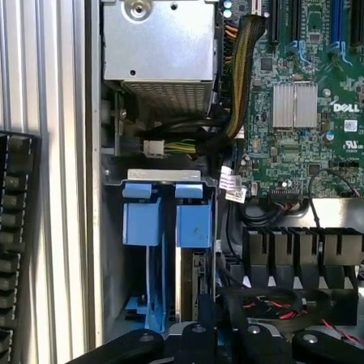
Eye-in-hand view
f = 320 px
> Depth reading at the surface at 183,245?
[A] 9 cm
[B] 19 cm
B
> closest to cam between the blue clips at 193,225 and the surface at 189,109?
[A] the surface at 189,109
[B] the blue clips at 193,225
B
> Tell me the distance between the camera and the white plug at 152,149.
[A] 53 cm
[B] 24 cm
B
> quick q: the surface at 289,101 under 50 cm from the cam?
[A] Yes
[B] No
A
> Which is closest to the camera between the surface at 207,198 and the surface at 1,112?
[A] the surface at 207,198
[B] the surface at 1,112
A
